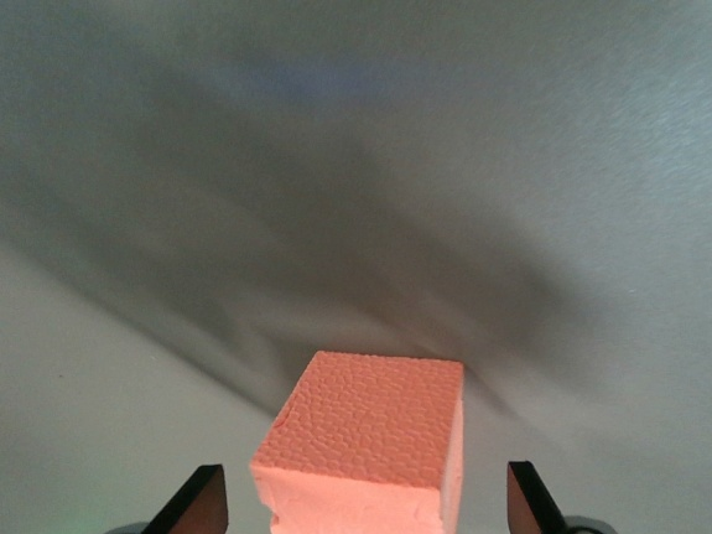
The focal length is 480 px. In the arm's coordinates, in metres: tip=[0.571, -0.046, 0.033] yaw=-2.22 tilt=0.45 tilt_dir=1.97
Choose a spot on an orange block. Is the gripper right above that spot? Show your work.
Orange block: pixel (365, 477)
Going straight down, the gripper lands at: (367, 473)
Error right in the image ≈ 0.007 m
Error up in the image ≈ 0.025 m
Image right, in the arm's axes = (cos(yaw), sin(yaw)) = (cos(-2.22), sin(-2.22)) = (-0.605, -0.797)
Image up, in the arm's axes = (-sin(yaw), cos(yaw)) = (0.797, -0.605)
Move = error right * image right + error up * image up = 0.007 * (-0.605, -0.797) + 0.025 * (0.797, -0.605) = (0.016, -0.021) m
Target = tip + move = (0.571, -0.046) + (0.016, -0.021) = (0.587, -0.067) m
Distance to move = sqrt(0.016^2 + (-0.021)^2) = 0.026 m
Lined up (within 0.02 m)? 0.026 >= 0.02, so no
